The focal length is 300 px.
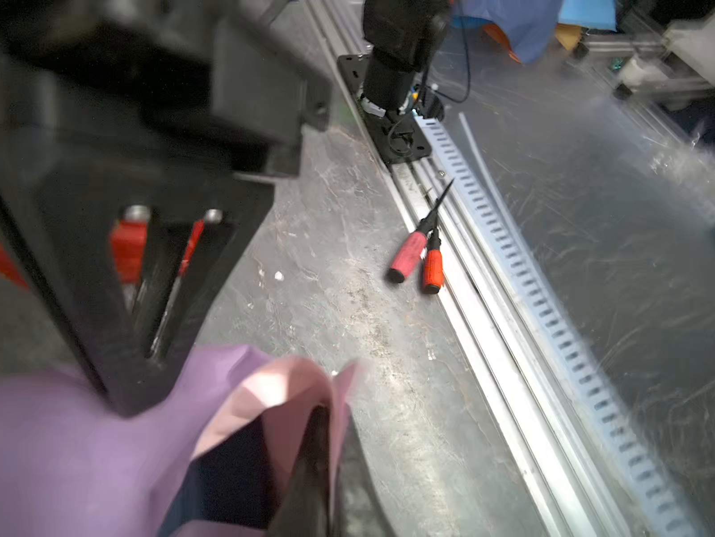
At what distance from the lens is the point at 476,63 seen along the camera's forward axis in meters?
0.535

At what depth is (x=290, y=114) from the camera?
0.072 metres

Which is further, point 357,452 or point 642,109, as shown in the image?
point 642,109

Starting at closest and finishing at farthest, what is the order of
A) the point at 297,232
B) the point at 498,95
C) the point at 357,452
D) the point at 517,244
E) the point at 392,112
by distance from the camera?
the point at 357,452 → the point at 297,232 → the point at 517,244 → the point at 392,112 → the point at 498,95

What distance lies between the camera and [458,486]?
251mm

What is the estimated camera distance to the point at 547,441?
0.285 m

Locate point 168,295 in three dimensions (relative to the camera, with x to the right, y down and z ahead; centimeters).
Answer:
(-6.8, 0.9, 10.2)

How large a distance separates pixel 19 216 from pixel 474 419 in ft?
1.011

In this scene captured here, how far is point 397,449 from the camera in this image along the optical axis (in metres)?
0.250

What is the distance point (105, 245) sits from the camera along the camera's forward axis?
0.064 metres

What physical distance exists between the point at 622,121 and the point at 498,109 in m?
0.248

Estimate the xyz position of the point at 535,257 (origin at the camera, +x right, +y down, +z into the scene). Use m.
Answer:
(0.206, -0.014, 0.373)

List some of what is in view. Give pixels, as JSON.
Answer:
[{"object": "paper", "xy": [42, 442]}, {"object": "gift box", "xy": [223, 469]}]

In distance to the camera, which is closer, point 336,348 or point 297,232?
point 336,348

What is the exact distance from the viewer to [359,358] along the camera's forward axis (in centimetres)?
27.1

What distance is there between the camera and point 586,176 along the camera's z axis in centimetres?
46.6

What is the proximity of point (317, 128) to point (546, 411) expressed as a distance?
32.0cm

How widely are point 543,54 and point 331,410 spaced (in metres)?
0.765
